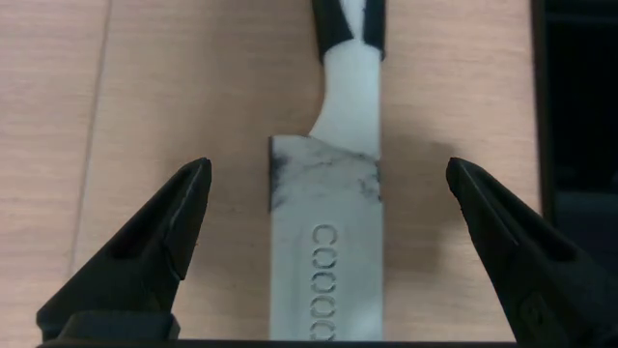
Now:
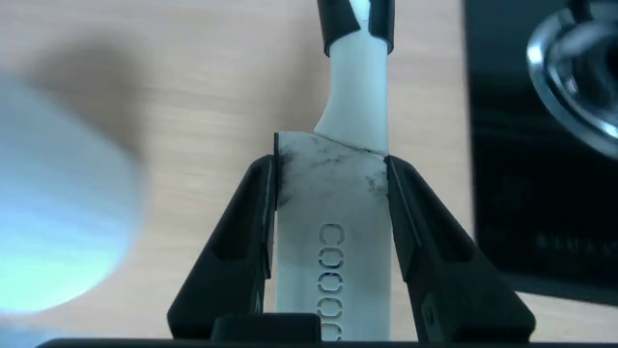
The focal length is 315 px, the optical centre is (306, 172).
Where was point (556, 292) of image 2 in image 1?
out of view
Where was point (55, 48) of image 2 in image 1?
out of view
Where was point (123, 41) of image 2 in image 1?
out of view
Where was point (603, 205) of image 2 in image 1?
out of view
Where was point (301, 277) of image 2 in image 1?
moved
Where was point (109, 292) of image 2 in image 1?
out of view
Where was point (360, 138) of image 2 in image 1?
moved
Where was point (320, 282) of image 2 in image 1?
moved
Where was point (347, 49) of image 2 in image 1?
moved
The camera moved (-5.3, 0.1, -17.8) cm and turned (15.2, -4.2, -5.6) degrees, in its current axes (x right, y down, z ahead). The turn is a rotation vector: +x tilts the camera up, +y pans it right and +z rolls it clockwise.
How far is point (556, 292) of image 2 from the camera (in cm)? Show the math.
Match in image 1: out of view, so can't triangulate
Depth by eye ≈ 29.2 cm
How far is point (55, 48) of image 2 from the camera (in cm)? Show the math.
Match in image 1: out of view, so can't triangulate
Depth by eye ≈ 43.1 cm
